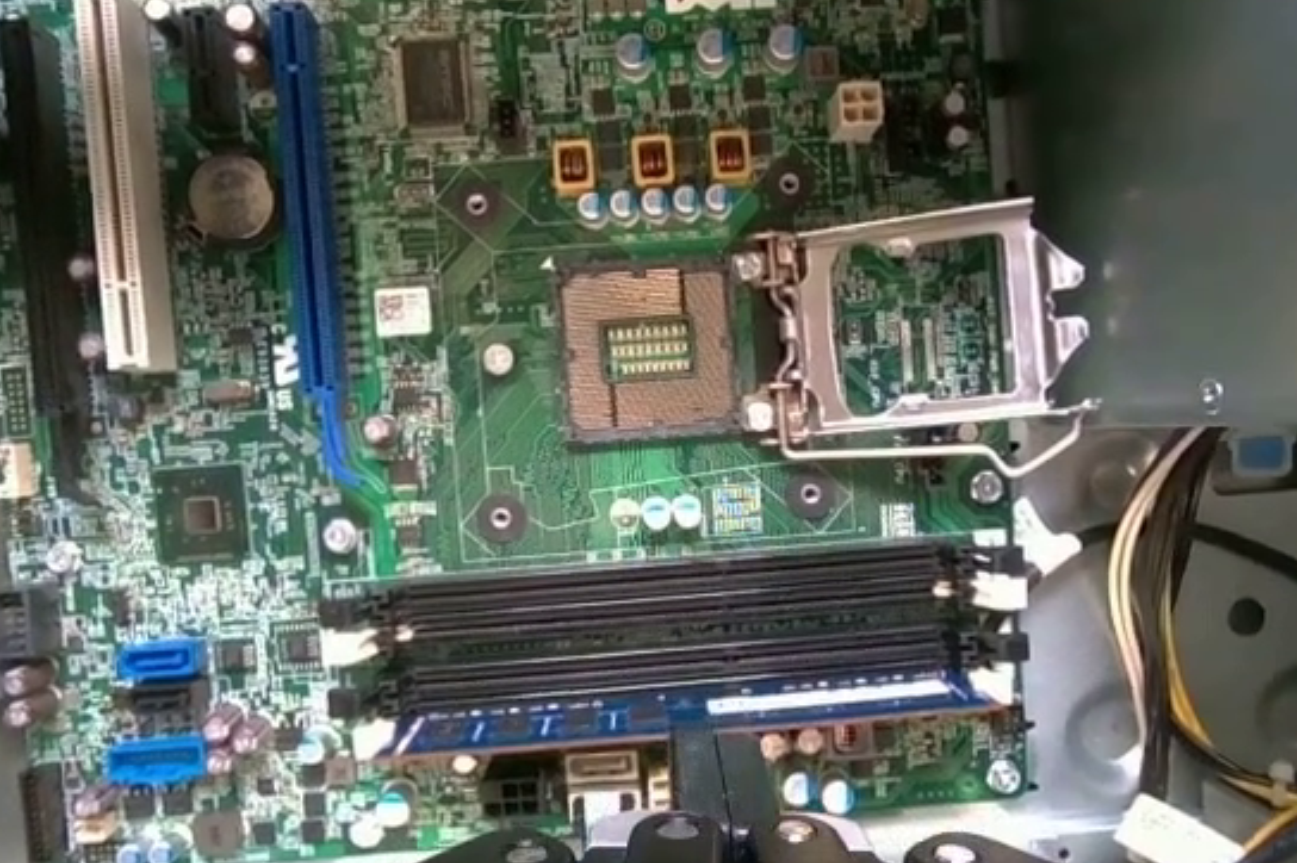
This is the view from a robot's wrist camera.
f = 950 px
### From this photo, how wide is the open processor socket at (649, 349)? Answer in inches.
Maybe 1.6 inches.

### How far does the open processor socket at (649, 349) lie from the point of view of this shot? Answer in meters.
0.226 meters from the camera.

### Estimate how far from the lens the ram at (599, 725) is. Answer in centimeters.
The ram at (599, 725) sits about 20.9 centimeters away.

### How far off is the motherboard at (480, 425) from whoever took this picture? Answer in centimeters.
Looks like 22.7 centimeters.

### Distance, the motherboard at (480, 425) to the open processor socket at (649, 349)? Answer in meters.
Roughly 0.045 meters in a straight line.

